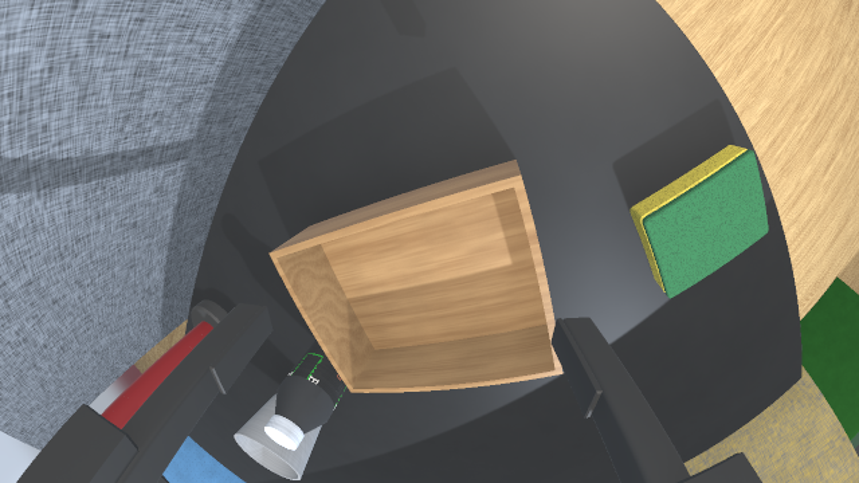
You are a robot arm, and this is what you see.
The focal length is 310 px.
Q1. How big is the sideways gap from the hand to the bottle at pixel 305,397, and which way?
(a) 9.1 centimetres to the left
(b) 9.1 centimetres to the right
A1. (a) 9.1 centimetres to the left

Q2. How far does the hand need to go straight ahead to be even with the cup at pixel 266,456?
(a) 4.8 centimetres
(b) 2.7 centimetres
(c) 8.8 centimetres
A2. (c) 8.8 centimetres

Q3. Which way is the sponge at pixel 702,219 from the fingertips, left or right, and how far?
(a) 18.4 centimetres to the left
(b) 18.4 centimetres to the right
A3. (b) 18.4 centimetres to the right

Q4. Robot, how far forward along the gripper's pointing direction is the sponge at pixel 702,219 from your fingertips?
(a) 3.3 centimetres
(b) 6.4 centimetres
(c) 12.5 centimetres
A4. (b) 6.4 centimetres

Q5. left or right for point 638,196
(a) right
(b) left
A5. (a) right

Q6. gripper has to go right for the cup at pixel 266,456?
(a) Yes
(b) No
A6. (b) No

